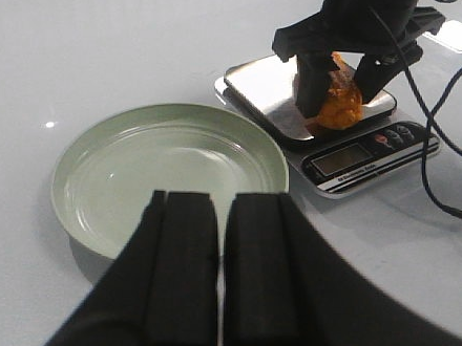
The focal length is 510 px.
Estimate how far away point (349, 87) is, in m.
0.465
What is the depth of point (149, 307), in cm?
7.6
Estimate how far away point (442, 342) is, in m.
0.065
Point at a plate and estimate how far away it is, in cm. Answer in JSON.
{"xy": [166, 146], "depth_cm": 49.4}
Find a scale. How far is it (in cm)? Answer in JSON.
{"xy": [341, 161], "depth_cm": 45.7}
